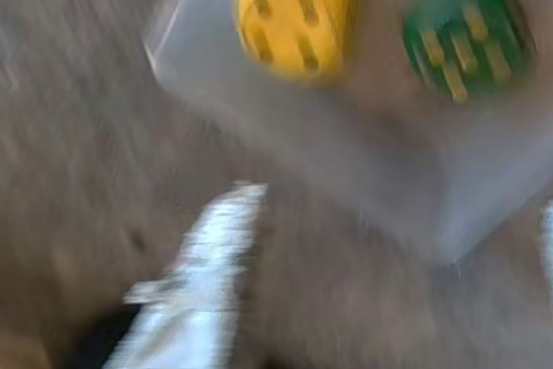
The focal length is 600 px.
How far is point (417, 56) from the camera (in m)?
0.283
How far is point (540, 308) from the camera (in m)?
0.441
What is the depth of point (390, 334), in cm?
49.0
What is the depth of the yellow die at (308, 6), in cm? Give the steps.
Actual span ≈ 5.8 cm
Endpoints: (235, 6), (355, 6)
Span in pixels = 355 − 235 = 120 px
Depth = focal length × actual span ÷ span in pixels = 600 × 5.8 ÷ 120 = 29.0 cm
